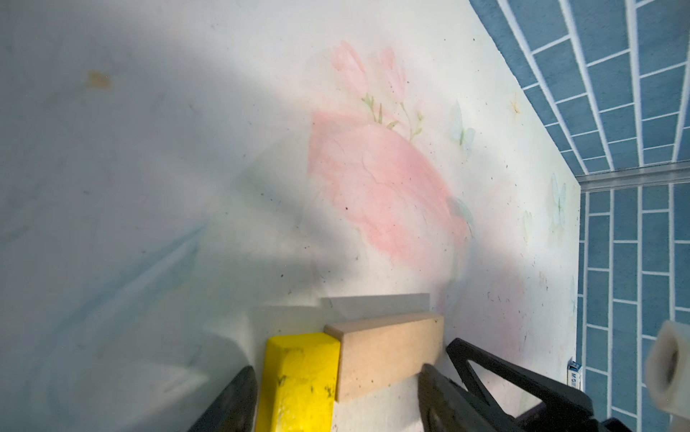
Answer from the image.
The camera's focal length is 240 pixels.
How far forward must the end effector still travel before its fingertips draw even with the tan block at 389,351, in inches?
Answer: approx. 1 inch
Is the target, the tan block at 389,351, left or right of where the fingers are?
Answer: right
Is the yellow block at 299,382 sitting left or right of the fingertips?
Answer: left
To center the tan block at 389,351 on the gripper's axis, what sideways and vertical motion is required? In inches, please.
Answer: right: 1 inch, down: 1 inch
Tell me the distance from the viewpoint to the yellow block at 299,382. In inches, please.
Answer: approx. 4 inches
